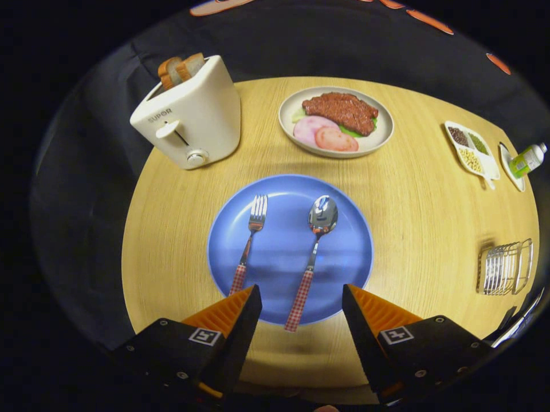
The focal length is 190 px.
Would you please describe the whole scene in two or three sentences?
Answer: A light wooden table is set with a blue plate holding a fork and a spoon, with a white toaster and a dish of food behind it. On the right are a small sectioned tray, a wire basket and a bottle with a green label or contents. The surroundings are dark, and the two gripper fingers with orange parts reach in from the bottom.
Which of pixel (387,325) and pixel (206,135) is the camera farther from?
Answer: Pixel (206,135).
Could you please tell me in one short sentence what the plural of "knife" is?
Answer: The plural of "knife" is "knives".
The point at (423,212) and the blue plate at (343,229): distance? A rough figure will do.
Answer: 14 centimeters.
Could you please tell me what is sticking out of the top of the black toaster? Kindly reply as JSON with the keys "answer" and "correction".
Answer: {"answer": "slices of bread", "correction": "The toaster is white, not black."}
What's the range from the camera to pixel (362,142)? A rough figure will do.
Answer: 27 centimeters.
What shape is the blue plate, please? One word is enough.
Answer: Round
